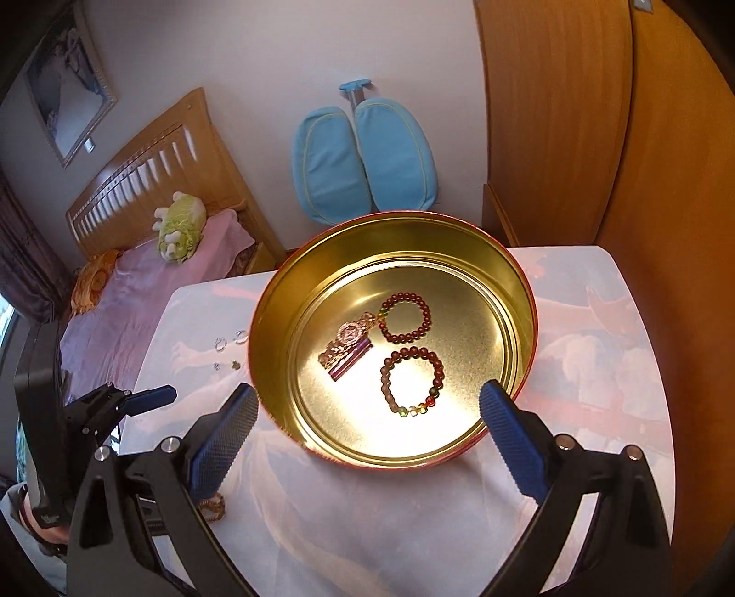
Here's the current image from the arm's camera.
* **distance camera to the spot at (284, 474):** 244 mm
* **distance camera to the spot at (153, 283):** 958 mm
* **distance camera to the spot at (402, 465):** 223 mm
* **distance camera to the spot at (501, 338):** 274 mm
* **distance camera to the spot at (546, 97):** 393 mm
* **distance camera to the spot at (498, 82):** 617 mm
